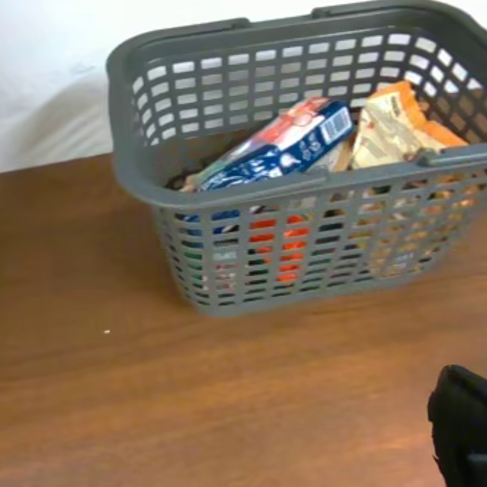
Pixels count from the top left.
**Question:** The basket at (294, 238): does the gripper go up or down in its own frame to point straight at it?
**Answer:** down

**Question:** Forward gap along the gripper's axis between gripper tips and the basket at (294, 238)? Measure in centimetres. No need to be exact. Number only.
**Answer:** 34

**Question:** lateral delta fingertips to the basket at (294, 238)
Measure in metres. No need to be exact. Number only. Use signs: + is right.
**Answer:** +0.09

